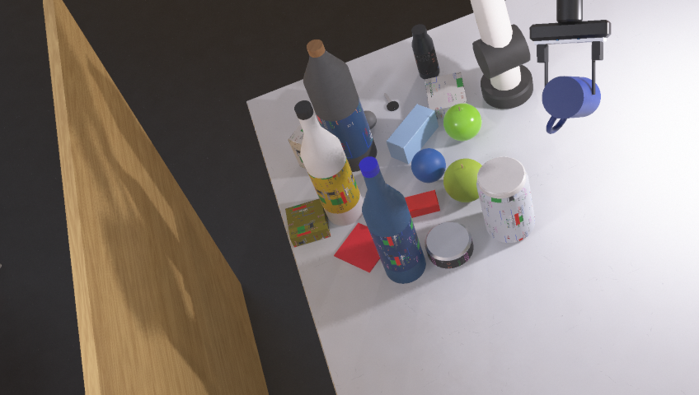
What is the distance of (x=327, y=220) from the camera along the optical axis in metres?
1.845

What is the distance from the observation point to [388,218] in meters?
1.565

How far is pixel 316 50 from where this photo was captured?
1.680 metres

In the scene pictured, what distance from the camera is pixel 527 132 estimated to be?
1854 mm

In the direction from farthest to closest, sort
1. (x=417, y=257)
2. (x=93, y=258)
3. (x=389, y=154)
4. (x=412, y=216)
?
(x=389, y=154) → (x=412, y=216) → (x=417, y=257) → (x=93, y=258)

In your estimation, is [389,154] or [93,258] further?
[389,154]

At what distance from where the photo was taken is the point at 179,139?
299.3 cm

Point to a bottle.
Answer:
[328,169]

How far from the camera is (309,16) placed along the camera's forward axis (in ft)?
10.493

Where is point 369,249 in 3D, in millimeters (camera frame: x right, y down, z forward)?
(38, 98, 1774)

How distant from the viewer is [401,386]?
1.594 metres

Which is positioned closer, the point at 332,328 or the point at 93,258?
the point at 93,258

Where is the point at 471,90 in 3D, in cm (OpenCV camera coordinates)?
(25.2, -22.0, 195.6)

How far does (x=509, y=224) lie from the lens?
1.659 metres

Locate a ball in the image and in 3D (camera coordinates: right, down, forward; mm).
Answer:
[428, 165], at (148, -60, 1789)

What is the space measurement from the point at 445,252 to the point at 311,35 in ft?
5.261

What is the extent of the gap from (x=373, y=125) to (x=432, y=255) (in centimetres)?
36.5

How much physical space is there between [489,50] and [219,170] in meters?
1.266

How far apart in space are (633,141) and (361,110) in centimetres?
51.4
